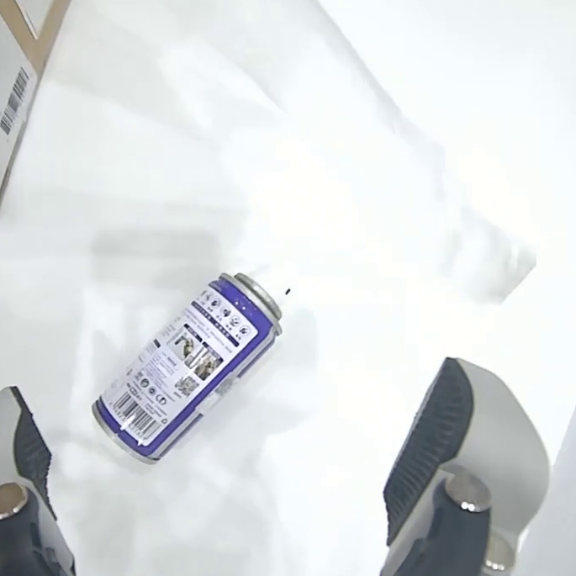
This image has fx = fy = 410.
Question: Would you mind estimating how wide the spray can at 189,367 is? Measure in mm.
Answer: Around 41 millimeters across.

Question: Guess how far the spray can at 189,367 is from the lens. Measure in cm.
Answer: Estimated at 18.6 centimeters.

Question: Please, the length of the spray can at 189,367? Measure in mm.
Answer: Maybe 97 millimeters.

